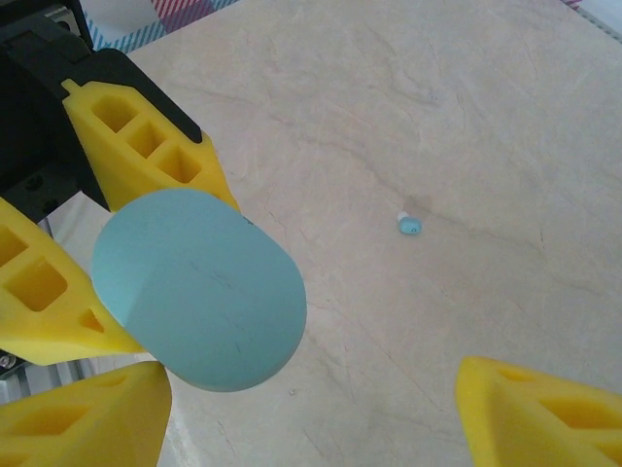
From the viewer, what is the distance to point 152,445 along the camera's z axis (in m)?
0.084

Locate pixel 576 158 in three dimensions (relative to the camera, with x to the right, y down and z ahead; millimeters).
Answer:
(291, -83, 407)

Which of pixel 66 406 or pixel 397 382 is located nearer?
pixel 66 406

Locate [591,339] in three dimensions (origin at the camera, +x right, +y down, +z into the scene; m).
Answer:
(0.252, 0.092, 0.335)

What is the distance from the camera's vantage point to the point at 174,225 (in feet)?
0.323

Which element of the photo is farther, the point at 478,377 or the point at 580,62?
the point at 580,62

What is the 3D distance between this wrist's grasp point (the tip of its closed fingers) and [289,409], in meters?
0.273

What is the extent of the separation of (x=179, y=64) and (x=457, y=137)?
15.00 inches

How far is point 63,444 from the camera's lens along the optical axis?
0.058 metres

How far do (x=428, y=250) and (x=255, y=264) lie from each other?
1.044 ft

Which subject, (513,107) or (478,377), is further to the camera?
(513,107)

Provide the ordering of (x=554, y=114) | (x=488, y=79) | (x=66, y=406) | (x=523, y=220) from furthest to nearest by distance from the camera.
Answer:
1. (x=488, y=79)
2. (x=554, y=114)
3. (x=523, y=220)
4. (x=66, y=406)

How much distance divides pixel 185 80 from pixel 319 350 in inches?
15.53

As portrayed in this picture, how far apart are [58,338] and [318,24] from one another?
0.547 m

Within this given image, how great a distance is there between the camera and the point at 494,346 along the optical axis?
1.117ft

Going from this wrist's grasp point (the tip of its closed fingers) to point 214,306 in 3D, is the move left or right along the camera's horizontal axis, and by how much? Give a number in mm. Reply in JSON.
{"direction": "left", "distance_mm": 23}

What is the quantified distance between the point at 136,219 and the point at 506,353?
1.129 ft

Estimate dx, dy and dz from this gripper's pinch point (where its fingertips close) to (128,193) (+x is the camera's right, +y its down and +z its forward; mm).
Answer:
(-61, -49, 34)

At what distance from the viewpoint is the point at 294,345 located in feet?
0.291

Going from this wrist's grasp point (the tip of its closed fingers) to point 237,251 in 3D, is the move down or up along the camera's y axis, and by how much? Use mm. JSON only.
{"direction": "up", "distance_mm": 31}

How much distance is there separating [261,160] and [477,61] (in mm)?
297

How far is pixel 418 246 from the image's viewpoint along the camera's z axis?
1.264 feet

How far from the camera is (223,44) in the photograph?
53.3 centimetres

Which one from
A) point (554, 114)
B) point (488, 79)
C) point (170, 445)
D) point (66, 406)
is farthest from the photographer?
point (488, 79)

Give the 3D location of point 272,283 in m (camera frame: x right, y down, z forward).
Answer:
(-0.008, 0.012, 0.093)

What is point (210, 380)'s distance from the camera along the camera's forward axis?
8.4cm

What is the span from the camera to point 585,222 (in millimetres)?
378
